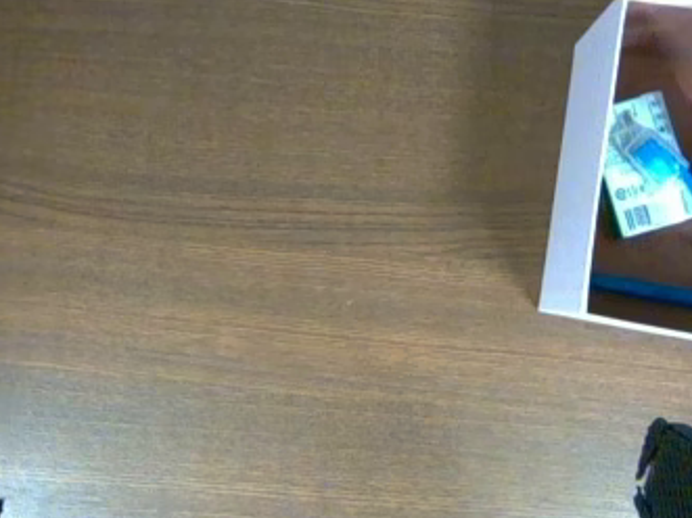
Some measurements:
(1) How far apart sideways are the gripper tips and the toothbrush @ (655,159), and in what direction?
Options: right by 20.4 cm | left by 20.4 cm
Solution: right by 20.4 cm
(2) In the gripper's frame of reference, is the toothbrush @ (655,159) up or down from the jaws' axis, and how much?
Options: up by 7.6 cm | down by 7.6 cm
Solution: down by 7.6 cm
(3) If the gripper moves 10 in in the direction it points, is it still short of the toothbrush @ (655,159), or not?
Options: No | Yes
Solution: Yes
